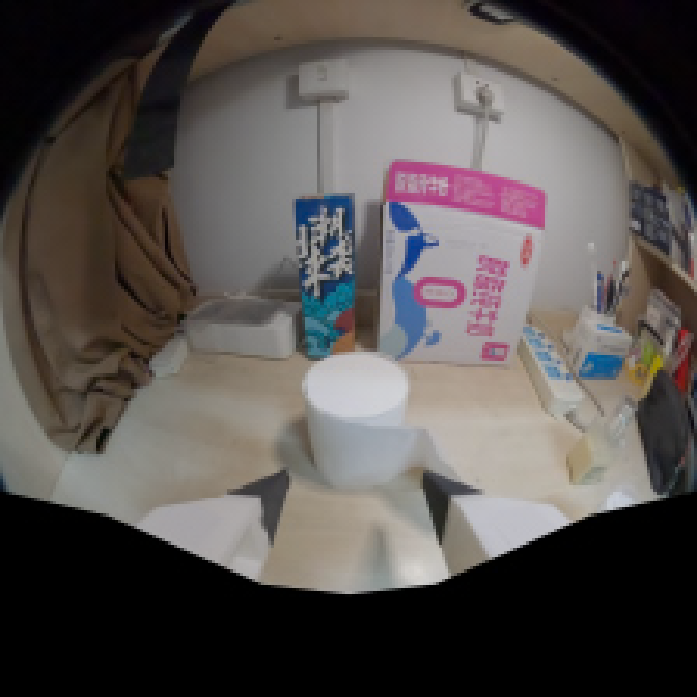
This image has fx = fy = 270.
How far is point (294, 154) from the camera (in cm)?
39.7
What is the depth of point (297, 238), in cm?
31.2
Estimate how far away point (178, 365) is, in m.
0.391
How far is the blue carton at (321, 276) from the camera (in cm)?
34.6
